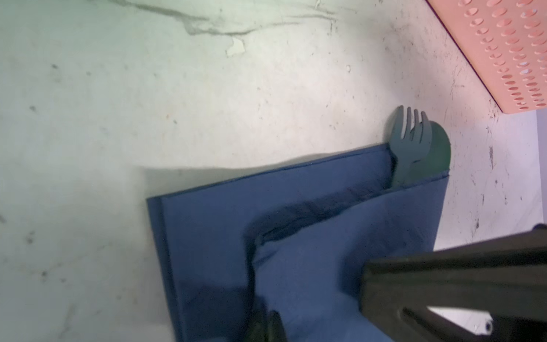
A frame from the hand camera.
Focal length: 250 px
> Where along the depth axis is the spot at pixel (x=464, y=296), counting from the camera?
a: 10.1 inches b: 3.4 inches c: 17.4 inches d: 5.9 inches
b
> I'd like the distance from the camera to the spot at pixel (x=29, y=141).
a: 4.6 inches b: 1.4 inches c: 2.5 inches
c
> How far away does the spot at pixel (x=56, y=248) sit from the point where this was shot?
a: 2.5 inches b: 3.8 inches
a
> Checking: how far is the spot at pixel (x=56, y=248) from the spot at pixel (x=464, y=296)?
a: 2.3 inches b: 5.1 inches c: 1.1 inches
b
> Let me check the distance from the spot at pixel (x=29, y=141) to the spot at pixel (x=75, y=285).
a: 1.5 inches b: 2.6 inches c: 0.8 inches d: 4.6 inches
a
> What's the depth of the spot at pixel (x=127, y=29) in this frame?
a: 6.9 inches b: 3.2 inches
b
> Distance of the spot at pixel (x=75, y=285) from the lens?
a: 8.7 inches b: 1.4 inches c: 4.7 inches d: 2.6 inches
d
> The spot at pixel (x=66, y=55) — depth?
a: 0.5 inches b: 1.5 inches c: 0.9 inches d: 2.8 inches
d
